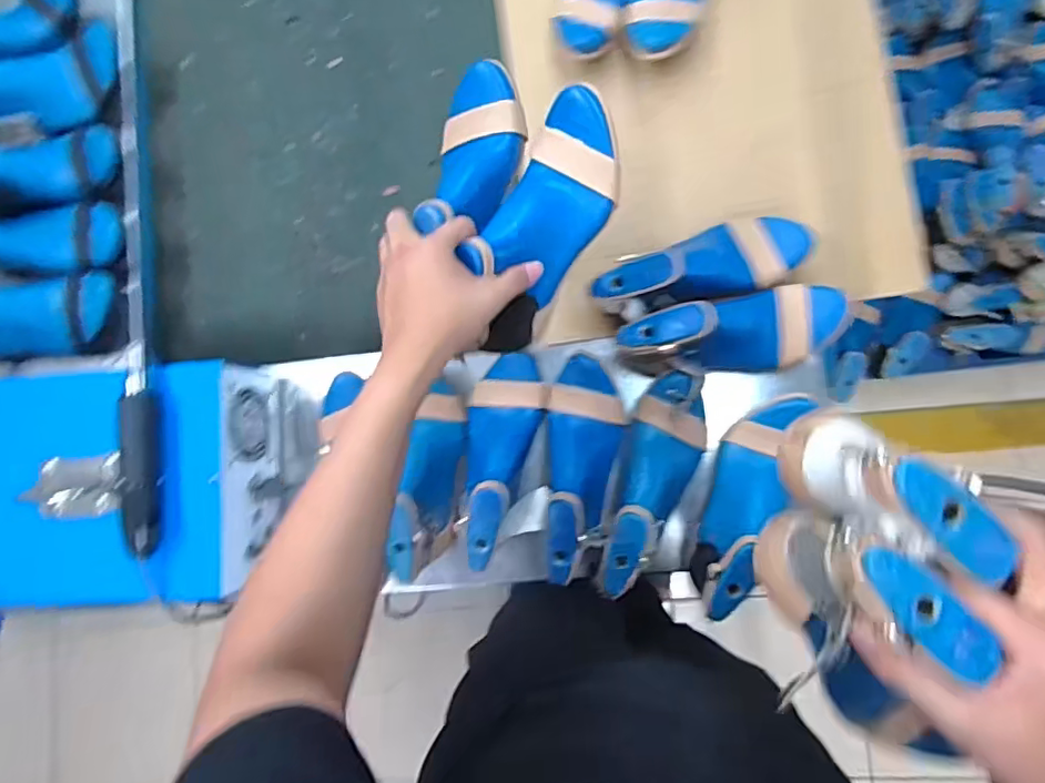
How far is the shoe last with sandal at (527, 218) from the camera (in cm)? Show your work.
Opposite edges: (614, 141), (484, 344)
Physical size ~ 20.7 cm
Size in pixels = sqrt((614 - 484)**2 + (344 - 141)**2) = 241 px
Focal length ~ 620 px
Depth = focal length * physical size / size in pixels = 620 * 20.7 / 241 = 53.3 cm
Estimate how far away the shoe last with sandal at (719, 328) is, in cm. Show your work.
Opposite edges: (618, 356), (851, 314)
Physical size ~ 26.0 cm
Size in pixels = sqrt((851 - 618)**2 + (356 - 314)**2) = 237 px
Depth = focal length * physical size / size in pixels = 620 * 26.0 / 237 = 68.0 cm
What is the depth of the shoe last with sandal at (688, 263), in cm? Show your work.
Opposite edges: (590, 291), (814, 240)
Physical size ~ 25.3 cm
Size in pixels = sqrt((814 - 590)**2 + (291 - 240)**2) = 230 px
Depth = focal length * physical size / size in pixels = 620 * 25.3 / 230 = 68.2 cm
